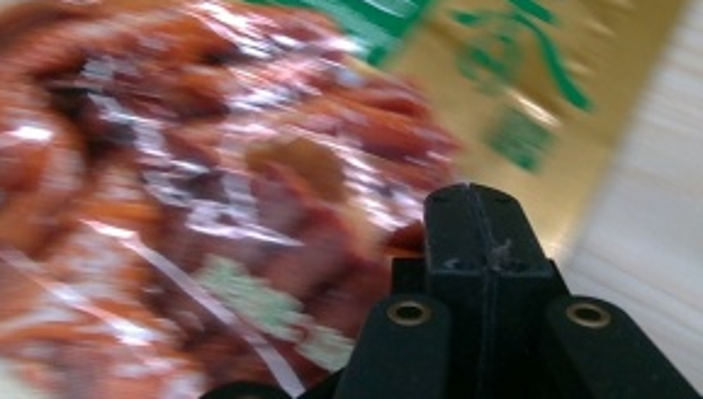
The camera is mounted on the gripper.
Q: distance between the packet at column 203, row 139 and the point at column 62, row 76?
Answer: I get 38 mm.
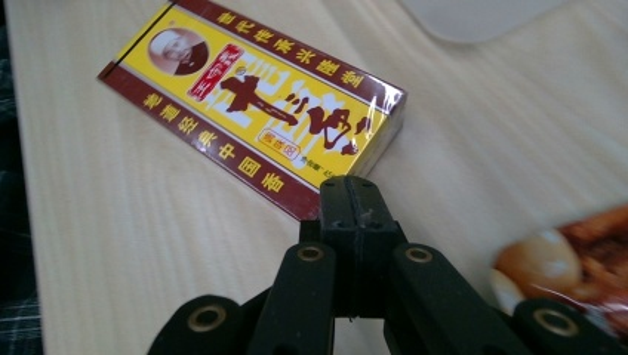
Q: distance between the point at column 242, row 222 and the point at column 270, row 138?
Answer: I get 38 mm.
